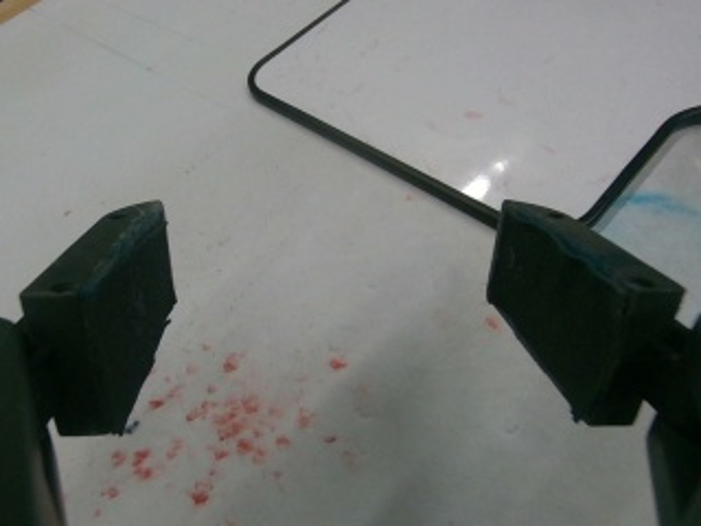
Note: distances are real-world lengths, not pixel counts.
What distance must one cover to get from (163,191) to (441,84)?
12.1cm

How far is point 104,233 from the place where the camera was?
3.34 inches

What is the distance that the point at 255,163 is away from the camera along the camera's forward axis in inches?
7.46

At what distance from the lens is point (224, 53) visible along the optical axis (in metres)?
0.238

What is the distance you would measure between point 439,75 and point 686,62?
0.286 ft

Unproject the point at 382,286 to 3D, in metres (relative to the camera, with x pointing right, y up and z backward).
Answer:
(0.009, -0.007, -0.151)

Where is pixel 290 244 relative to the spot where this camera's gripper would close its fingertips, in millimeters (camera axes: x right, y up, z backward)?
(-16, 2, -57)

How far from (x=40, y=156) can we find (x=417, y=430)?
208 mm

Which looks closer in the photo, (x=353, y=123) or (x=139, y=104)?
(x=353, y=123)

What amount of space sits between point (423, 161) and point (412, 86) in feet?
0.141

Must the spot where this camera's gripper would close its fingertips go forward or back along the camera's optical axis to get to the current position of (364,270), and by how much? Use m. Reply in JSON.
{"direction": "forward", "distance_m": 0.047}

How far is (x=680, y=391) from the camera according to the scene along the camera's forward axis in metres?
0.073

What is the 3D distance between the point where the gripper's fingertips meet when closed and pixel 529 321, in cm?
4.5

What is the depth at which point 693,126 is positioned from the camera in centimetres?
17.1

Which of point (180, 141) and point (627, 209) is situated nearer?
point (627, 209)

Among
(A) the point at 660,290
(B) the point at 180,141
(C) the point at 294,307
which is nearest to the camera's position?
(A) the point at 660,290

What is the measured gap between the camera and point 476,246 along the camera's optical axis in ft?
0.508

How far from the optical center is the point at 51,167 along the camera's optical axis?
0.206m

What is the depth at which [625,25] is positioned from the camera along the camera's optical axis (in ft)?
0.659

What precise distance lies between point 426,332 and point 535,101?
0.102m

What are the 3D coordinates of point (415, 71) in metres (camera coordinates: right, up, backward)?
(0.027, 0.081, -0.203)

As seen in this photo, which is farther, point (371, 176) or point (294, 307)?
point (371, 176)

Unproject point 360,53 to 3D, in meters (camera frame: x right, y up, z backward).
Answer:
(0.004, 0.094, -0.216)

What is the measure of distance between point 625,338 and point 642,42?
0.166 meters

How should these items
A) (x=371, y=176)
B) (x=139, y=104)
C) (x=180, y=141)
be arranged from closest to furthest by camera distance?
(x=371, y=176), (x=180, y=141), (x=139, y=104)

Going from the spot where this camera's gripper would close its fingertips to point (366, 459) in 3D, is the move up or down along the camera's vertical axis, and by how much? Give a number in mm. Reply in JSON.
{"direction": "down", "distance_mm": 55}

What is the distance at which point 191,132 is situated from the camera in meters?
0.206
